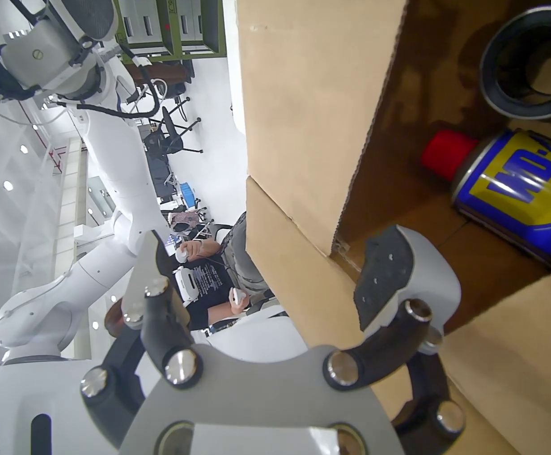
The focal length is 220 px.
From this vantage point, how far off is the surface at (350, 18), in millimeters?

About 63 mm.

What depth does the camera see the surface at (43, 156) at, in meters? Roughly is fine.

About 4.47 m.

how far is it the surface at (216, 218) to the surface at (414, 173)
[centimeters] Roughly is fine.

About 372 cm.

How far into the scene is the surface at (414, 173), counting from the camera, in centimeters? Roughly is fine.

About 19 cm.

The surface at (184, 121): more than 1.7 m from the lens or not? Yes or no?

Yes.

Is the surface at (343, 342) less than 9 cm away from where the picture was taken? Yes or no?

No.

